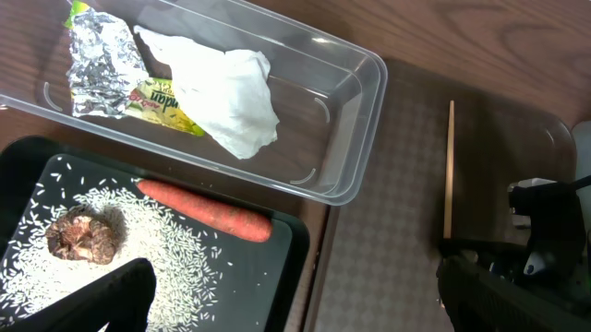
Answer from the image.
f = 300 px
the carrot at pixel (235, 220) long side = 13 cm
the carrot at pixel (235, 220) breadth = 2 cm
